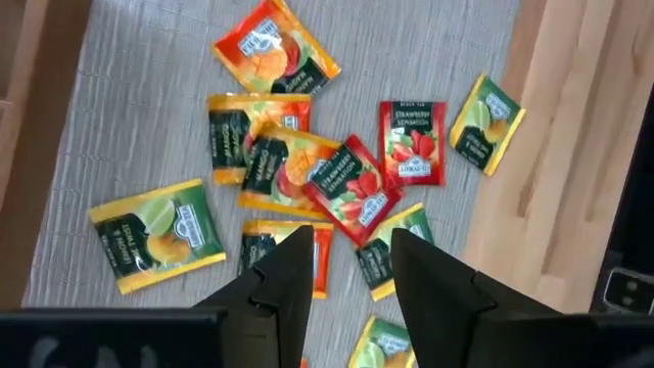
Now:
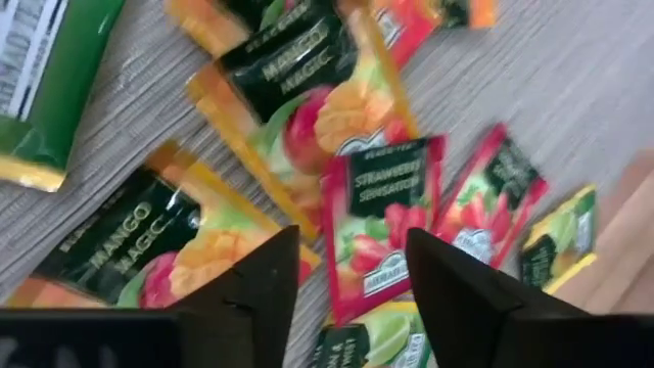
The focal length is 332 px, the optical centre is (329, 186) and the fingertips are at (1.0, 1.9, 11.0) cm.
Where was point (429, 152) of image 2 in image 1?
[351, 147]
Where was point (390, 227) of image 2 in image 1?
[354, 191]
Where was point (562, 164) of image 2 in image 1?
[449, 81]
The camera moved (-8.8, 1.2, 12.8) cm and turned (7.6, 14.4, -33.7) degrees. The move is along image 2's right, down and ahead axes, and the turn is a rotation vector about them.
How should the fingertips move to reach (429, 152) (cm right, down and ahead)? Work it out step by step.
In image 1: (351, 147)
Lens distortion: small
With the camera's turn undone = (351, 147) rotated by (-7.6, -14.4, 33.7) degrees = (277, 184)
Shift in x = 277 - 429 = -152 px
Pixels from centre = 277 - 329 = -52 px
Depth = (focal length * move right - pixels from centre * move ahead) / shift = (332 * (-8.8) - (-52) * 12.8) / (-152) = (-2921.6 - (-665.6)) / (-152) = -2256 / (-152) = 14.8 cm
Right of the camera = (x - centre x) * depth / focal length = (429 - 329) * 14.8 / 332 = 4.5 cm
Down from the camera = (y - centre y) * depth / focal length = (152 - 186) * 14.8 / 332 = -1.5 cm
Offset = (right, down, depth) - fingertips = (4.5, -1.5, 14.8) - (1.0, 1.9, 11.0) = (3.5, -3.4, 3.8) cm
Between the fingers? no
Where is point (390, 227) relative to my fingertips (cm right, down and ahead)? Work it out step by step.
In image 1: (354, 191)
Lens distortion: small
With the camera's turn undone = (354, 191) rotated by (-7.6, -14.4, 33.7) degrees = (254, 222)
Shift in x = 254 - 390 = -136 px
Pixels from centre = 254 - 329 = -75 px
Depth = (focal length * move right - pixels from centre * move ahead) / shift = (332 * (-8.8) - (-75) * 12.8) / (-136) = (-2921.6 - (-960)) / (-136) = -1961.6 / (-136) = 14.4 cm
Right of the camera = (x - centre x) * depth / focal length = (390 - 329) * 14.4 / 332 = 2.6 cm
Down from the camera = (y - centre y) * depth / focal length = (227 - 186) * 14.4 / 332 = 1.8 cm
Offset = (right, down, depth) - fingertips = (2.6, 1.8, 14.4) - (1.0, 1.9, 11.0) = (1.6, -0.1, 3.4) cm
Between the fingers? no
